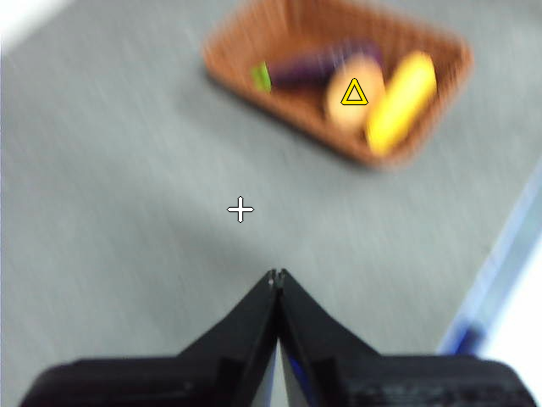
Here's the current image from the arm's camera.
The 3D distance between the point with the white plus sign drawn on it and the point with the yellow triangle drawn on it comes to 19.1 centimetres.
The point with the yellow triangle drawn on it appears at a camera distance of 45.0 centimetres.
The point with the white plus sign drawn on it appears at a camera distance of 45.8 centimetres.
